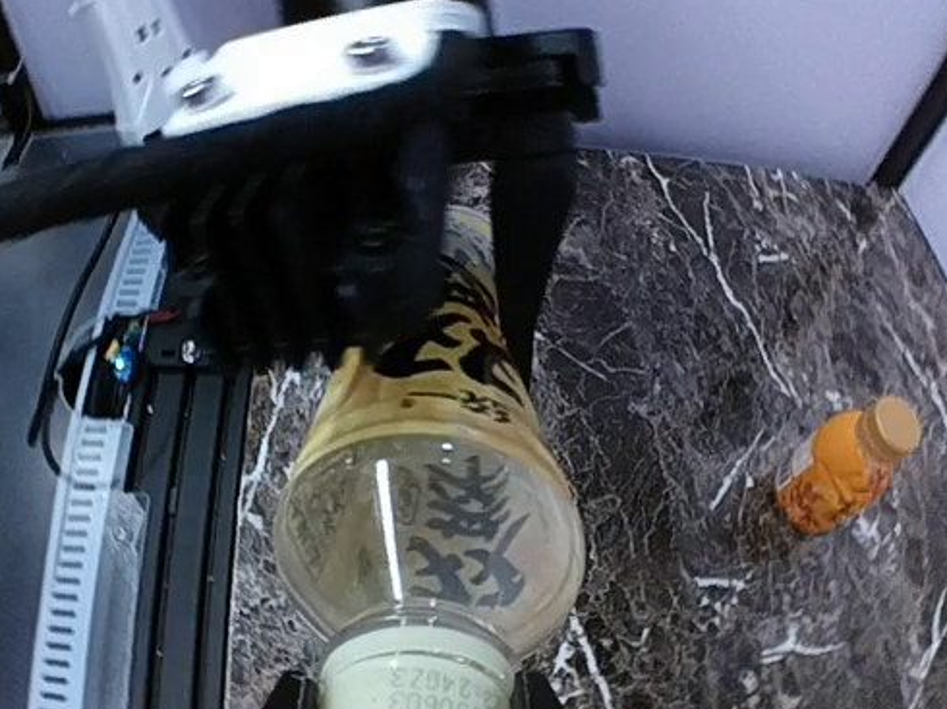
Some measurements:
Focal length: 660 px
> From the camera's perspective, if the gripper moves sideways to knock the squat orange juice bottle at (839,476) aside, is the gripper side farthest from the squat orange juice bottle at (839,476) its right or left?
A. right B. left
B
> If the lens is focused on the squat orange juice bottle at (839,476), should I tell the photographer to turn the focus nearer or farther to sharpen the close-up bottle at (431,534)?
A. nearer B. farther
A
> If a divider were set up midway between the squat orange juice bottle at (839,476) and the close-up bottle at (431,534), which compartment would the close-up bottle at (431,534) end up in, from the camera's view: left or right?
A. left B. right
A
